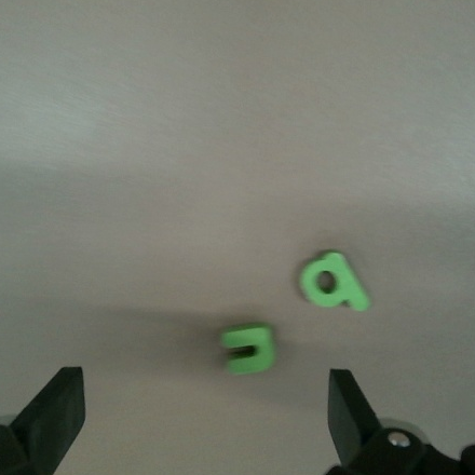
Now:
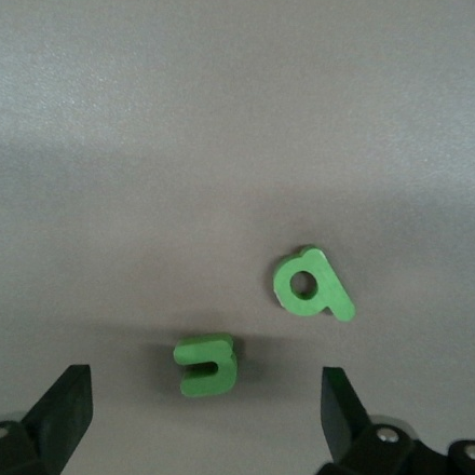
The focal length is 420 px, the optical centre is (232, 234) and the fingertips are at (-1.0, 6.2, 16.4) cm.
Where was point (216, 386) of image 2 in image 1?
[256, 365]
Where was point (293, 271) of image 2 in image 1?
[316, 271]
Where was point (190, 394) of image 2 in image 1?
[234, 372]
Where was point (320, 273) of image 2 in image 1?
[339, 272]
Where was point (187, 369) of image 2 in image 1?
[230, 352]
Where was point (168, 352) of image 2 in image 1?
[212, 336]
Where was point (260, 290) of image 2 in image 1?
[289, 287]
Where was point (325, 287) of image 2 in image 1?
[344, 284]
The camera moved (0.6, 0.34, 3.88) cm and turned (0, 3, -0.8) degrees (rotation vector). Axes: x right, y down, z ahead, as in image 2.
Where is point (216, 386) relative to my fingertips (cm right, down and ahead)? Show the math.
In image 1: (256, 365)
Lens distortion: small
Without the rotation = (256, 365) rotated by (0, -3, 0.8) degrees = (232, 365)
Disparity in y = 365 - 386 = -21 px
Pixels from centre = 365 - 234 = 131 px
Depth = (focal length × move down - pixels from centre × move ahead) / disparity = (420 × 0.34 - 131 × 3.88) / (-21) = (142.8 - 508.28) / (-21) = -365.48 / (-21) = 17.4 cm
Right of the camera = (x - centre x) × depth / focal length = (216 - 232) × 17.4 / 420 = -0.7 cm
Down from the camera = (y - centre y) × depth / focal length = (386 - 234) × 17.4 / 420 = 6.3 cm
From the fingertips = (right, down, depth) - fingertips = (-0.7, 6.3, 17.4) - (-1.0, 6.2, 16.4) = (0.3, 0.1, 1.0) cm
Would closing now pinch that exact spot? maybe
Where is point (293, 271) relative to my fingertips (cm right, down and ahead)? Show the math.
In image 1: (316, 271)
Lens distortion: small
Without the rotation = (316, 271) rotated by (0, -3, 0.8) degrees = (293, 272)
Disparity in y = 272 - 271 = 1 px, too small to triangulate
Depth by eye ≈ 16.1 cm
Right of the camera = (x - centre x) × depth / focal length = (293 - 232) × 16.1 / 420 = 2.3 cm
Down from the camera = (y - centre y) × depth / focal length = (271 - 234) × 16.1 / 420 = 1.4 cm
From the fingertips = (right, down, depth) - fingertips = (2.3, 1.4, 16.1) - (-1.0, 6.2, 16.4) = (3.3, -4.8, -0.3) cm
Would closing now pinch that exact spot? no
